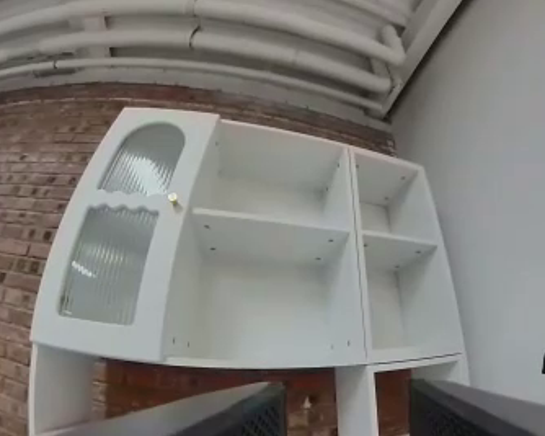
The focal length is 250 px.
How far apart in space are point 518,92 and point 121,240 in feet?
4.07

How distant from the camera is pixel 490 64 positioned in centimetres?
68.5

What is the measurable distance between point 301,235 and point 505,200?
26.69 inches

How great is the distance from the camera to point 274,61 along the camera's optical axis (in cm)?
114.2

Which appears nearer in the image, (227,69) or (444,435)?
(444,435)

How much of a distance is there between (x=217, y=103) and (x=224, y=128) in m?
0.65

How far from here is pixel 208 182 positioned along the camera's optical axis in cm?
75.7

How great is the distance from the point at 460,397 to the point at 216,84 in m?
1.59

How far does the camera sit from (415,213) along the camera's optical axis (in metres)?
0.76

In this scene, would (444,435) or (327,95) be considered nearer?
(444,435)

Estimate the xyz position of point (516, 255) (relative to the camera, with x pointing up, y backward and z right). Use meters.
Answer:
(-0.091, -0.493, 0.712)

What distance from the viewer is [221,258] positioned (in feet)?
2.53

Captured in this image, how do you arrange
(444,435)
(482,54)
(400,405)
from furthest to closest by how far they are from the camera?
1. (482,54)
2. (400,405)
3. (444,435)

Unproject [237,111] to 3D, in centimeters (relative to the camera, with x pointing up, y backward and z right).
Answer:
(54.8, -129.5, -19.6)

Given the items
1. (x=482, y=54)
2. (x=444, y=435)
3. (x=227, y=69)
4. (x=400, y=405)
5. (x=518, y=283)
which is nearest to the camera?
(x=444, y=435)

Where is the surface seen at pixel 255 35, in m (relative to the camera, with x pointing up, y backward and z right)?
(0.900, -1.136, -0.129)

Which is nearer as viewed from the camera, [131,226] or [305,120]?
[131,226]

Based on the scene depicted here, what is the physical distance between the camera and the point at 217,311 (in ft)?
2.29

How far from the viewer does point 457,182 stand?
810 millimetres

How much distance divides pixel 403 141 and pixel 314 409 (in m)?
1.41

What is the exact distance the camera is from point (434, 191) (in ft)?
3.11

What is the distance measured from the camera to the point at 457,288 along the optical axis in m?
0.71

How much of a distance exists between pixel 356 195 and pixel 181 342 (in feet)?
1.93
